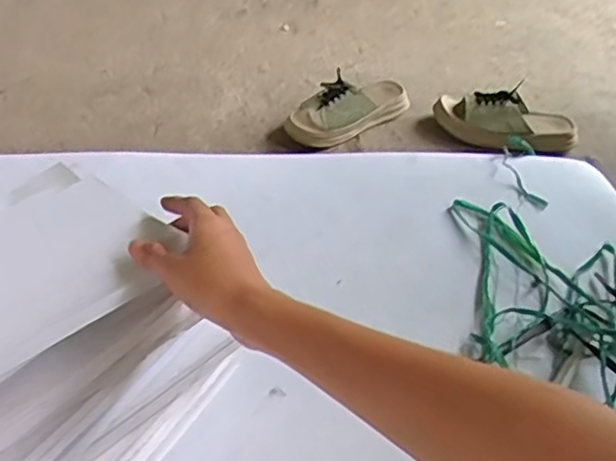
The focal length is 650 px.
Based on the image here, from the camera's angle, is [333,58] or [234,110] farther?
[333,58]

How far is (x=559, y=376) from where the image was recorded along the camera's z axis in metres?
0.662

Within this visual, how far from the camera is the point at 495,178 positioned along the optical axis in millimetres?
918

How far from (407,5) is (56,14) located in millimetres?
786

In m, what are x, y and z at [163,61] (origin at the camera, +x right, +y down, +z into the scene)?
(-0.285, -0.334, 1.290)

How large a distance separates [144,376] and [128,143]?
641 millimetres

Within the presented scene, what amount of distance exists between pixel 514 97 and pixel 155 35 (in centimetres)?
74.1

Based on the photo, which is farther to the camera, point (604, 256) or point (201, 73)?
point (201, 73)

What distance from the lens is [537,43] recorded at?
1485 mm

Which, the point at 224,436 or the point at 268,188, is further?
the point at 268,188

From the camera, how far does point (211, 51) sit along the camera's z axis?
4.356ft

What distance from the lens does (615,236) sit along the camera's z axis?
854 mm

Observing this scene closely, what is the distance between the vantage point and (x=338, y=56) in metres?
1.327

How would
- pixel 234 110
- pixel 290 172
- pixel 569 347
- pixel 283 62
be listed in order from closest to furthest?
1. pixel 569 347
2. pixel 290 172
3. pixel 234 110
4. pixel 283 62

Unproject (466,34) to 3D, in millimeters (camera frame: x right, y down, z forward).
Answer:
(353, -437, 1457)

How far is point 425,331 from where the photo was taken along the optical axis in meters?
0.720

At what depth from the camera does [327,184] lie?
0.885 meters

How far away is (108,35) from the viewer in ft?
4.456

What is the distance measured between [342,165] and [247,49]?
1.784 ft

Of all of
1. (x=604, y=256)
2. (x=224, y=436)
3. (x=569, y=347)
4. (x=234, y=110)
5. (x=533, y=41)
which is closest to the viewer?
(x=224, y=436)

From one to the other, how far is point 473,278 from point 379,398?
0.475m

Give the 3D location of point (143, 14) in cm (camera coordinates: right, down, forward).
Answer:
(-36.2, -47.8, 144.5)

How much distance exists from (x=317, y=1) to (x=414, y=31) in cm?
25.8
